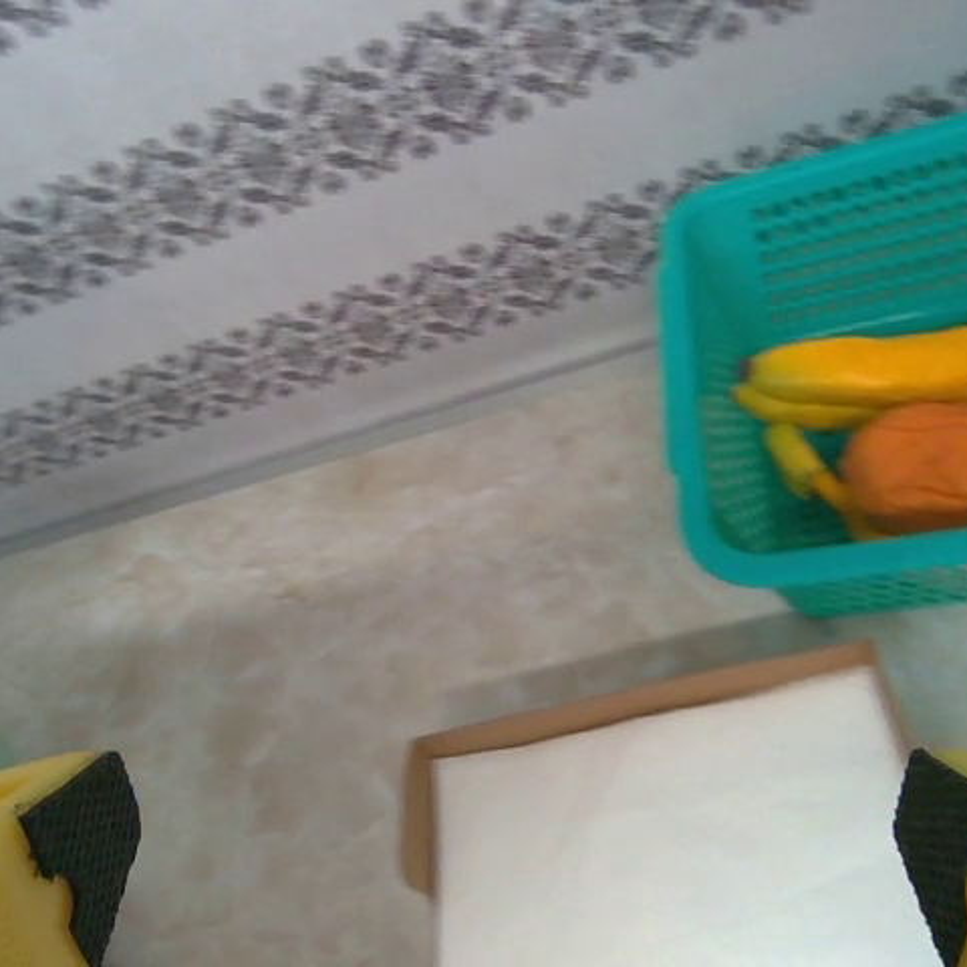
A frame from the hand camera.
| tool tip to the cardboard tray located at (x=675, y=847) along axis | 158 millimetres |
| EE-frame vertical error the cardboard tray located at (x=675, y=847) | 198 millimetres down |
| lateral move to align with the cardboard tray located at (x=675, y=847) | 66 millimetres to the right |
